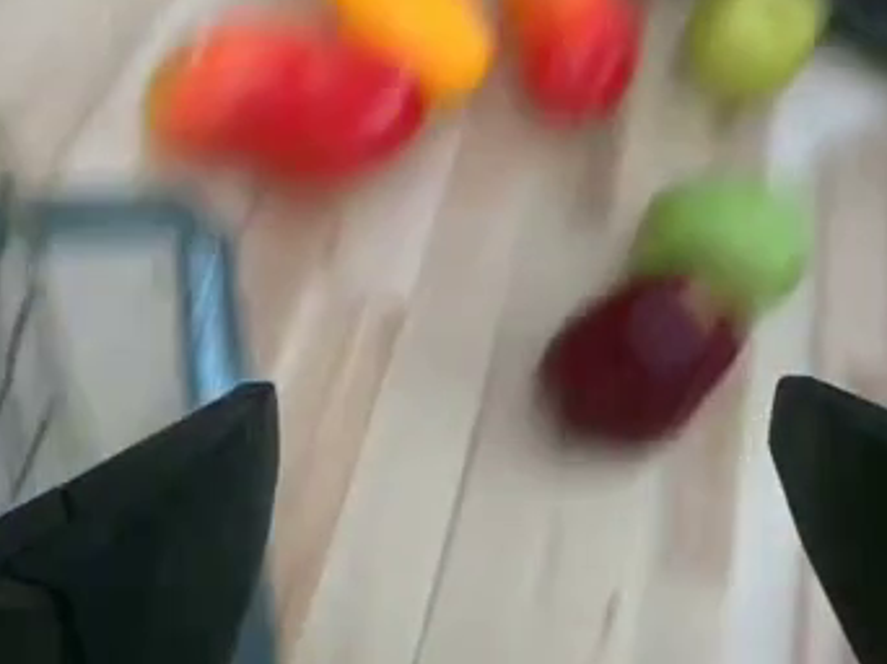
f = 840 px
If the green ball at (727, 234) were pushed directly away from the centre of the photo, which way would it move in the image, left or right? right
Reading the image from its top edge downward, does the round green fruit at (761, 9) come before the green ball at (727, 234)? yes
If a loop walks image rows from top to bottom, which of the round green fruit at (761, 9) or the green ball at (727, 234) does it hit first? the round green fruit
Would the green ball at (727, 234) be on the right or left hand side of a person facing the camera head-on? left
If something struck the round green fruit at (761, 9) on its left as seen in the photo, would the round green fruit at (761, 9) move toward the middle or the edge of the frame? the edge
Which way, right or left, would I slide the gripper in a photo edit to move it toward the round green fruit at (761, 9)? right
